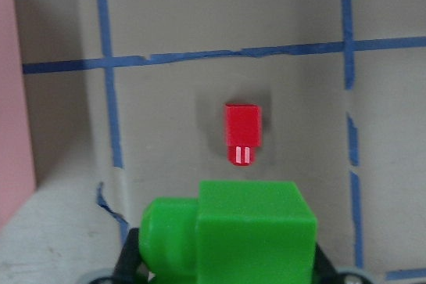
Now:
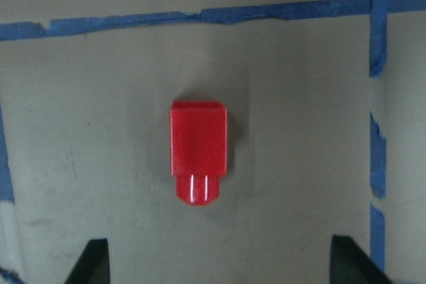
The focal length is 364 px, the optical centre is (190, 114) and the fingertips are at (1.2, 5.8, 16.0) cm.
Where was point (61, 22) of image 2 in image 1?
[157, 55]
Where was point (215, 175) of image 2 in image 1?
[251, 147]
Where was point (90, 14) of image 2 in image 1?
[174, 51]
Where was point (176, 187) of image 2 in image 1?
[227, 154]
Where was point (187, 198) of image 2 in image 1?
[234, 161]
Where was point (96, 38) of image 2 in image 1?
[177, 66]
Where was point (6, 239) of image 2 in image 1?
[116, 191]
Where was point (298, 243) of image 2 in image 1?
[304, 195]
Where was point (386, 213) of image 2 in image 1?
[360, 176]
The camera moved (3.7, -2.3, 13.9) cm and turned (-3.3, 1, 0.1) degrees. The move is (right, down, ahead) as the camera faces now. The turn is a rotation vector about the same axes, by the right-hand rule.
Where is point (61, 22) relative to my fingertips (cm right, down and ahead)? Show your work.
In image 1: (157, 55)
Lens distortion: small
With the camera's turn undone = (157, 55) rotated by (3.3, -1, -0.1) degrees = (150, 33)
Parallax in x = 150 - 61 = 89 px
Pixels from centre = 150 - 190 = -40 px
Depth = (focal length * move right - pixels from centre * move ahead) / parallax = (364 * 3.7 - (-40) * 13.9) / 89 = (1346.8 - (-556)) / 89 = 1902.8 / 89 = 21.4 cm
Right of the camera = (x - centre x) * depth / focal length = (61 - 190) * 21.4 / 364 = -7.6 cm
Down from the camera = (y - centre y) * depth / focal length = (22 - 114) * 21.4 / 364 = -5.4 cm
Offset = (right, down, depth) - fingertips = (-7.6, -5.4, 21.4) - (1.2, 5.8, 16.0) = (-8.8, -11.2, 5.4) cm
Is that point where the fingertips would close? no
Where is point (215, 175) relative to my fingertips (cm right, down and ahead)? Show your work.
In image 1: (251, 147)
Lens distortion: small
With the camera's turn undone = (251, 147) rotated by (3.3, -1, -0.1) degrees = (244, 126)
Parallax in y = 126 - 175 = -49 px
Pixels from centre = 126 - 114 = 12 px
Depth = (focal length * move down - pixels from centre * move ahead) / parallax = (364 * (-2.3) - 12 * 13.9) / (-49) = (-837.2 - 166.8) / (-49) = -1004 / (-49) = 20.5 cm
Right of the camera = (x - centre x) * depth / focal length = (215 - 190) * 20.5 / 364 = 1.4 cm
Down from the camera = (y - centre y) * depth / focal length = (175 - 114) * 20.5 / 364 = 3.4 cm
Offset = (right, down, depth) - fingertips = (1.4, 3.4, 20.5) - (1.2, 5.8, 16.0) = (0.2, -2.4, 4.5) cm
Is that point where the fingertips would close? no
